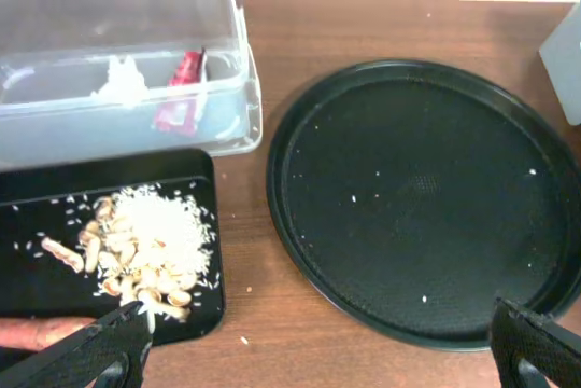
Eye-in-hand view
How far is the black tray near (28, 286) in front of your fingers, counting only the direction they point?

176 millimeters

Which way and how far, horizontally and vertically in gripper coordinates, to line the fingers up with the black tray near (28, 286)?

269 millimeters to the left, then 142 millimeters down

